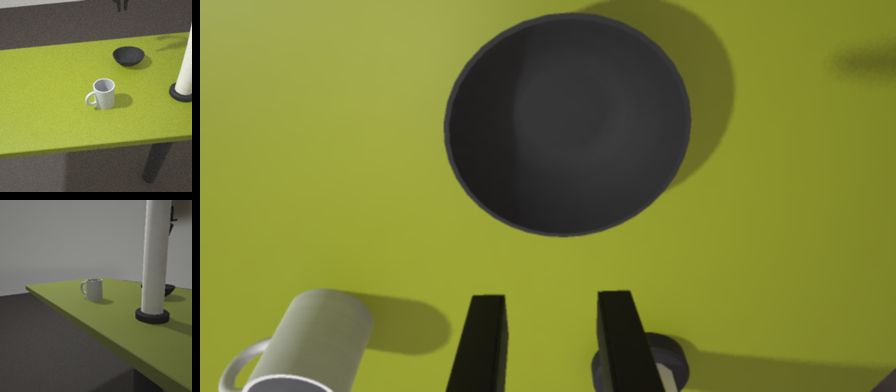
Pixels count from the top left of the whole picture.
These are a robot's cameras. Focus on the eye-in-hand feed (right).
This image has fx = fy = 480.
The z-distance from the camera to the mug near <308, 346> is 34 centimetres.
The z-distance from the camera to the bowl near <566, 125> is 31 centimetres.
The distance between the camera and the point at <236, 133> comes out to 31 centimetres.
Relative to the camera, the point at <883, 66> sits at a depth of 30 centimetres.
